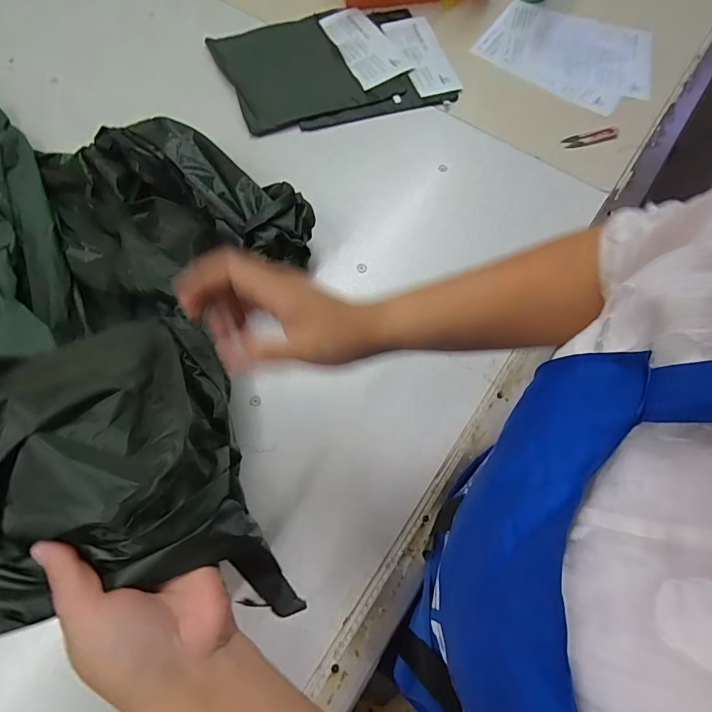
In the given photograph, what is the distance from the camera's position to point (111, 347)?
0.326m

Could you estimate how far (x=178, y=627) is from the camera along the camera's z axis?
0.216 metres

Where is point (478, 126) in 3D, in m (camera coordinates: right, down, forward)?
(0.218, -0.409, 0.768)

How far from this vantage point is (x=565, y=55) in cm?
88.9

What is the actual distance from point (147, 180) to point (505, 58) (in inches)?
29.40

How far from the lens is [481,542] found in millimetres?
226

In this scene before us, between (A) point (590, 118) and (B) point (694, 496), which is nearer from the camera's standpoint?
(B) point (694, 496)

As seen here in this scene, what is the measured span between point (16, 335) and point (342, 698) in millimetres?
520

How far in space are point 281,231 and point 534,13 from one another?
0.821m

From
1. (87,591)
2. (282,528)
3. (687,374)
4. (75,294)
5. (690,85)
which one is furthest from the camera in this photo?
(690,85)

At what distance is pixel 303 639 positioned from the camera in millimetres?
446

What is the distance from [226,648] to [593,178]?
84.1 centimetres

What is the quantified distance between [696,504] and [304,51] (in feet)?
2.927

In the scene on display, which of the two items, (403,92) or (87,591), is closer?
(87,591)

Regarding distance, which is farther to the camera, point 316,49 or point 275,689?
point 316,49

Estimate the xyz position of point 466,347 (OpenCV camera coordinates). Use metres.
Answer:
(0.089, -0.006, 0.345)

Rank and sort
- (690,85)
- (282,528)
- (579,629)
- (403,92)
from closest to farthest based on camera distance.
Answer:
(579,629), (282,528), (403,92), (690,85)

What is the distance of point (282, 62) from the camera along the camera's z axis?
30.78 inches

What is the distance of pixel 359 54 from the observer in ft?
2.624

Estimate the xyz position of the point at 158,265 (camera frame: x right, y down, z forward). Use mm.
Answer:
(-218, -99, 463)

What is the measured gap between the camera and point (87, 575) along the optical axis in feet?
0.745

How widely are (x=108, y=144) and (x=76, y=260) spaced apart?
170mm

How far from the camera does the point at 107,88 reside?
0.904m
